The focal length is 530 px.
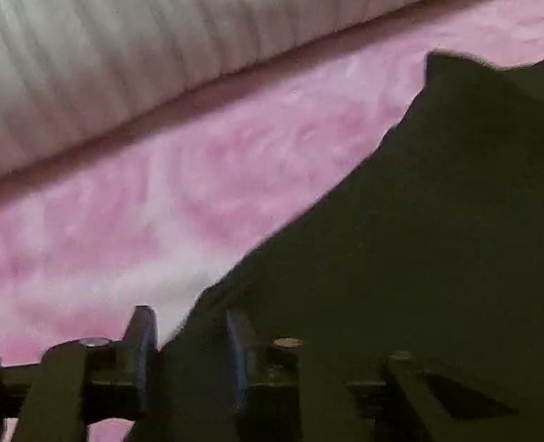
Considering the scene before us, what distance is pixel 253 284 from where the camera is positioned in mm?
180

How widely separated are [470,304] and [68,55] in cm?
19.3

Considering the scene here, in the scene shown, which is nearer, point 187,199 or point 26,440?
point 26,440

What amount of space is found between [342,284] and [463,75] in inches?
4.80

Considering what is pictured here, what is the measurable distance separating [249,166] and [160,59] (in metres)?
0.066

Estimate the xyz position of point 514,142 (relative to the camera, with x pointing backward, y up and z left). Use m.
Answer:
(-0.211, 0.032, -0.105)

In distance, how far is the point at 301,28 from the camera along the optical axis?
26.1 centimetres

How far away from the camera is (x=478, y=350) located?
163mm

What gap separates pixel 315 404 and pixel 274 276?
0.100m

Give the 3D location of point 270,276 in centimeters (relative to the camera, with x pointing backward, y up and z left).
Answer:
(-18.1, -1.9, 0.0)

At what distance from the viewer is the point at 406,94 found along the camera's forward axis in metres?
0.255

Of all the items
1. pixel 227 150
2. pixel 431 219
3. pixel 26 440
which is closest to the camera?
pixel 26 440

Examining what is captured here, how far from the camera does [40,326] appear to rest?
0.622 feet

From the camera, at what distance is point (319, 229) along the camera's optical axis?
192 millimetres

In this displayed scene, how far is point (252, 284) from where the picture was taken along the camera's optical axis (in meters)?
0.180

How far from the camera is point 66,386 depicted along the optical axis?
8.3 cm

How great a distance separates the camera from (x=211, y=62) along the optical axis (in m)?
0.249

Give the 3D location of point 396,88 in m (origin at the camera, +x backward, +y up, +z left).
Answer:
(-0.259, 0.066, -0.064)

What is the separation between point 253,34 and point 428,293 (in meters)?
0.150

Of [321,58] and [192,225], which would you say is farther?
[321,58]

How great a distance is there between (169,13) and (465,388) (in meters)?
0.203

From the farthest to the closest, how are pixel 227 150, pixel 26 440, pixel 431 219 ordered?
pixel 227 150 > pixel 431 219 > pixel 26 440
